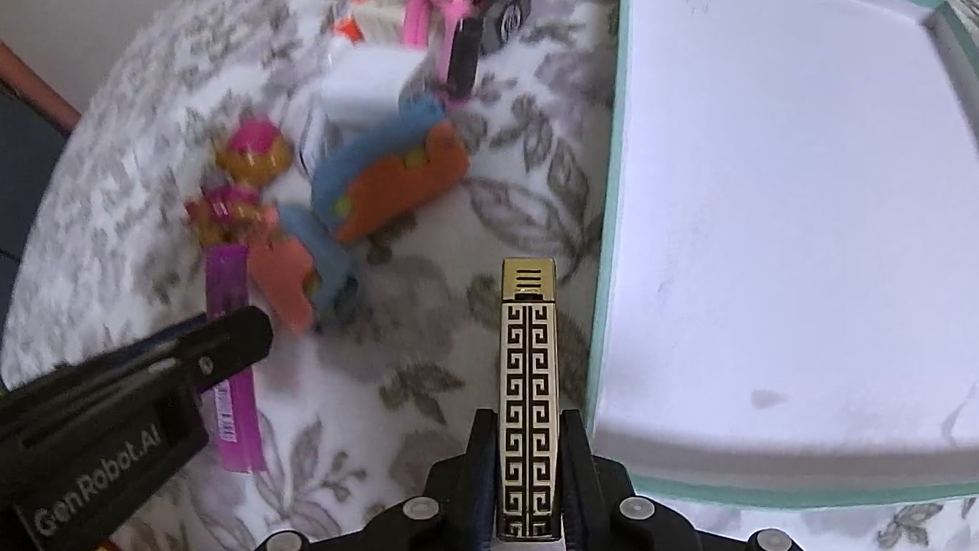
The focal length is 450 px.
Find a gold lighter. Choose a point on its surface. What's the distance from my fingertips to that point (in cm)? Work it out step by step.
Where the fingertips would meet: pixel (525, 428), depth ~ 12.9 cm
Gold lighter: pixel (529, 403), depth ~ 10.9 cm
Ahead = object depth - fingertip depth = 10.9 - 12.9 = -2.0 cm
Right of the fingertips ~ 0.1 cm
Down from the fingertips ~ -1.2 cm
Total distance = sqrt(ahead**2 + right**2 + down**2) = sqrt((-2.0)**2 + 0.1**2 + (-1.2)**2) = 2.3 cm
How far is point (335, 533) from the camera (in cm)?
16.2
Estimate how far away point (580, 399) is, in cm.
15.9
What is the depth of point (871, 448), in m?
0.127
